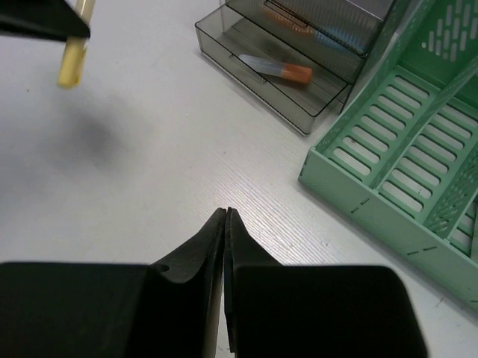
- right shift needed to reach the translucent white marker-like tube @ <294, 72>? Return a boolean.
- True
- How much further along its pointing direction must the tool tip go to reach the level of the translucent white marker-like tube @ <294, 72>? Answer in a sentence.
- Looking down the gripper's axis, the fingertips are behind the translucent white marker-like tube @ <294, 72> by 0.327 metres.
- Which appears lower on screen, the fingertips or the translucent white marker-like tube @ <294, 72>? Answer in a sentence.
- In the image, the fingertips appear lower than the translucent white marker-like tube @ <294, 72>.
